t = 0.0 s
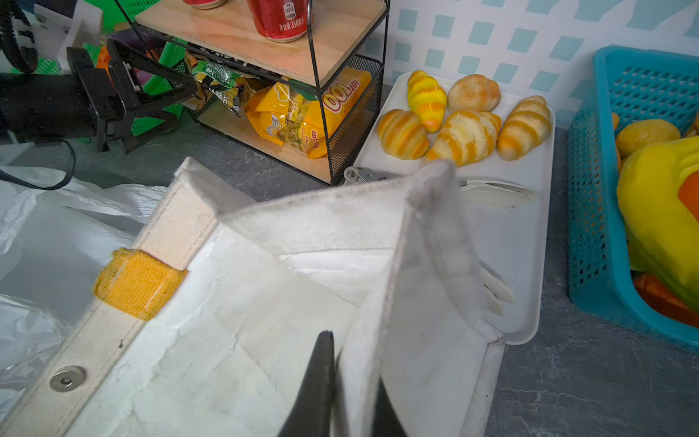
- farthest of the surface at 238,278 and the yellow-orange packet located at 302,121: the yellow-orange packet located at 302,121
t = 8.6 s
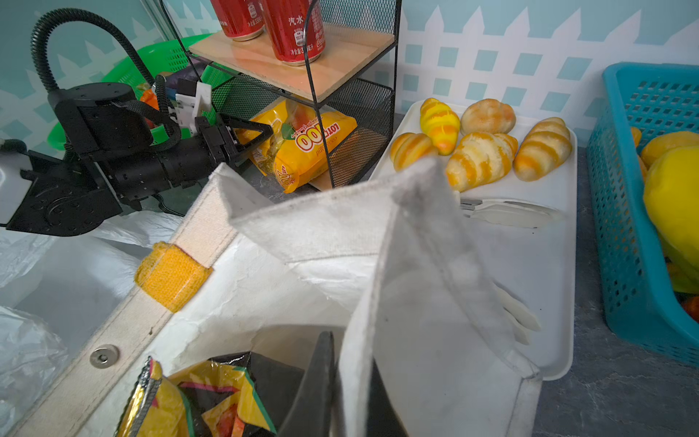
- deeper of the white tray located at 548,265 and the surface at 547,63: the surface at 547,63
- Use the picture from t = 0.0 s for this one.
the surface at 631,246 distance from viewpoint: 21.8 cm
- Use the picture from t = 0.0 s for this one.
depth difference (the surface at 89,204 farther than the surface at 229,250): 14.6 cm
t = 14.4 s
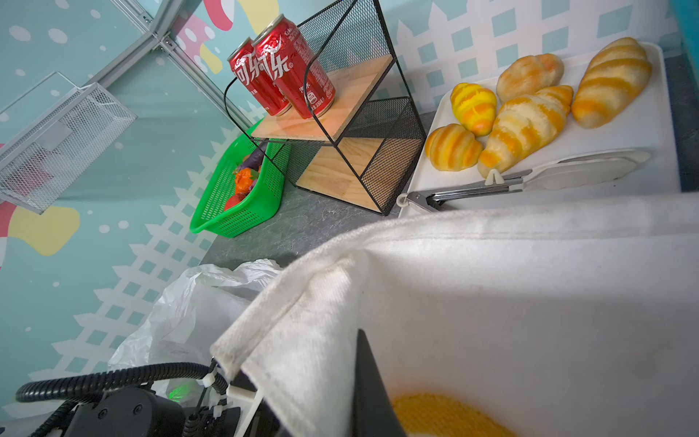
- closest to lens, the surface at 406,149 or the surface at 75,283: the surface at 406,149
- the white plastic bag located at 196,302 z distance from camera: 41.9 cm
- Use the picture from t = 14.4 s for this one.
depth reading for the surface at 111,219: 63.1 cm
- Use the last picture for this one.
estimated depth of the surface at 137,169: 66.7 cm
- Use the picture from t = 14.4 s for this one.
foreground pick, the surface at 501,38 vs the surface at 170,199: the surface at 501,38
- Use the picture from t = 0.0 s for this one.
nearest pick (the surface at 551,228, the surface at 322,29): the surface at 322,29
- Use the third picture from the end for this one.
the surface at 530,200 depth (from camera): 33.3 cm
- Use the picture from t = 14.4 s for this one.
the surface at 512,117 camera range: 32.0 cm
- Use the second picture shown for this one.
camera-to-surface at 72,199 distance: 24.8 cm
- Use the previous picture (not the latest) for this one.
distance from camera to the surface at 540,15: 33.6 cm
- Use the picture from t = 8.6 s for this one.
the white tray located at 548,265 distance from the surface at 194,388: 37.1 cm
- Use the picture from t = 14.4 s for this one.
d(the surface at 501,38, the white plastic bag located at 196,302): 64.5 cm
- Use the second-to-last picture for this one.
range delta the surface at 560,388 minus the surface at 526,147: -13.0 cm
